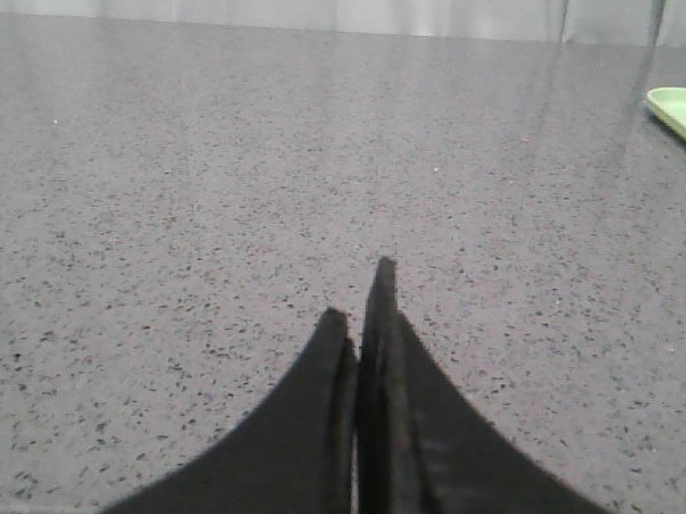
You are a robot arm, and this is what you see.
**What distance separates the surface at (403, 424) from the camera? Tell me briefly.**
The surface at (403, 424) is at a depth of 8.1 cm.

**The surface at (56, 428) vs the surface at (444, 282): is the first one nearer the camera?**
yes

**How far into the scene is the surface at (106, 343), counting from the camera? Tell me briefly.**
The estimated depth of the surface at (106, 343) from the camera is 24.0 cm.

